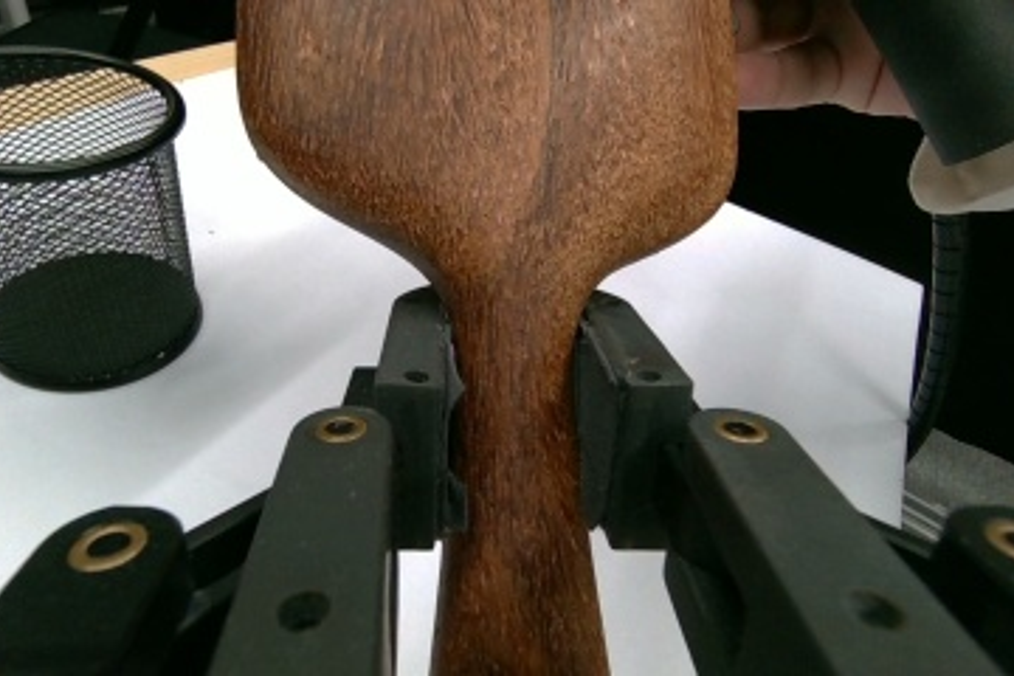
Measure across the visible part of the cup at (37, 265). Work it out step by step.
Actual size ≈ 12.4 cm
Edge pixels: (22, 48), (47, 388)
Apparent size = √((47 - 22)² + (388 - 48)²) = 341 px
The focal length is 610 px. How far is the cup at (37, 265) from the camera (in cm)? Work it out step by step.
Distance from the camera = focal length × actual size / apparent size = 610 × 12.4 / 341 = 22.2 cm
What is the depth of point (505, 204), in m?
0.08
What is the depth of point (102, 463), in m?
0.22
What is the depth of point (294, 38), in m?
0.08
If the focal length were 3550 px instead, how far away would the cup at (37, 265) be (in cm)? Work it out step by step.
Distance from the camera = focal length × actual size / apparent size = 3550 × 12.4 / 341 = 129.1 cm
